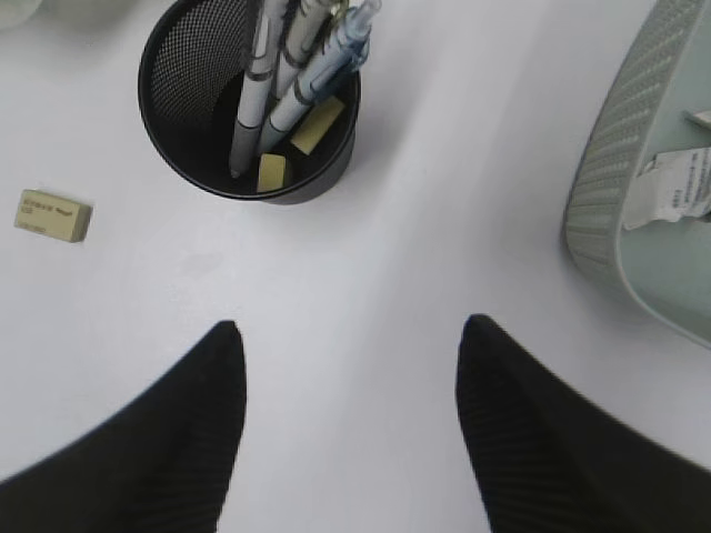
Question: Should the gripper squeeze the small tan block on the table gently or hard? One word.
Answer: Gently

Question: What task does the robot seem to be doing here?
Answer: It looks like it's putting small tan blocks into the black mesh cup with the pens.

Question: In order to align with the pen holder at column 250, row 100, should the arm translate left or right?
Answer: The answer is left.

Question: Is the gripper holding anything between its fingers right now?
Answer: No, there's nothing between the fingers.

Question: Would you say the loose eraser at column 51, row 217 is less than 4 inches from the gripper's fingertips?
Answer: nope

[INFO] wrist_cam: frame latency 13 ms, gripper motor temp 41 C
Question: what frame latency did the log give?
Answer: 13 ms

